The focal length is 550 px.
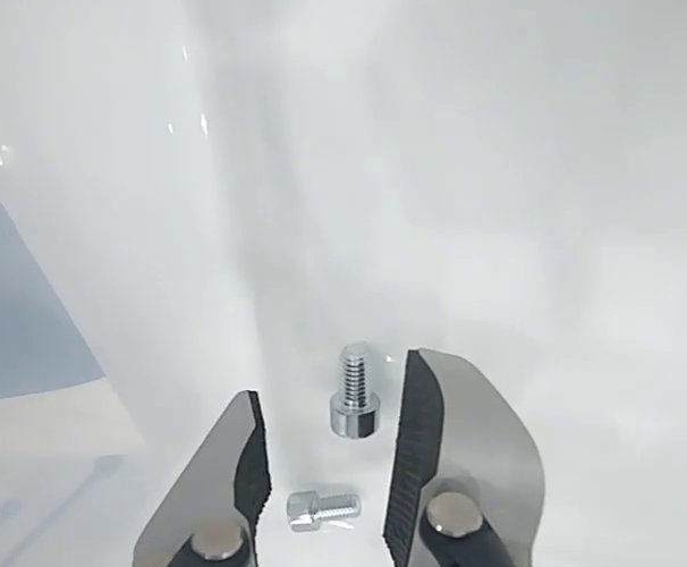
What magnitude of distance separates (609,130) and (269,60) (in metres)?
0.061

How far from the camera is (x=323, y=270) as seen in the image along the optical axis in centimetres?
12.6

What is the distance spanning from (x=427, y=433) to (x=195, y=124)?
7.8 cm

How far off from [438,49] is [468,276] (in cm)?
4.4

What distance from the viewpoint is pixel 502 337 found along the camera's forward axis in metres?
0.121

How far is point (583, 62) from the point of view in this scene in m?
0.090

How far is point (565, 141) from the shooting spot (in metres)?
0.097

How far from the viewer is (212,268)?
13.5cm

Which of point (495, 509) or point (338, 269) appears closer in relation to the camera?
point (495, 509)

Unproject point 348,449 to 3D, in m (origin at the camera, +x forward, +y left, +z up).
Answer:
(0.156, -0.001, -0.050)

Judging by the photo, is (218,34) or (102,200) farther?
(102,200)

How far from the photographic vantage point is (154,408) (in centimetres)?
17.3

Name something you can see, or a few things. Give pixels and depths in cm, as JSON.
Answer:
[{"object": "small silver bolt", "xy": [356, 392], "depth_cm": 14.1}]

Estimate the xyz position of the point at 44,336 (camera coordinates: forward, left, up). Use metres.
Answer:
(0.170, 0.093, -0.017)

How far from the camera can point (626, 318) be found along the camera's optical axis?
0.109 meters

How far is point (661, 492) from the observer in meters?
0.129

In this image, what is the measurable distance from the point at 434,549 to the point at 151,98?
10.1 cm

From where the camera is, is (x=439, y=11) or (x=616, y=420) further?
(x=616, y=420)
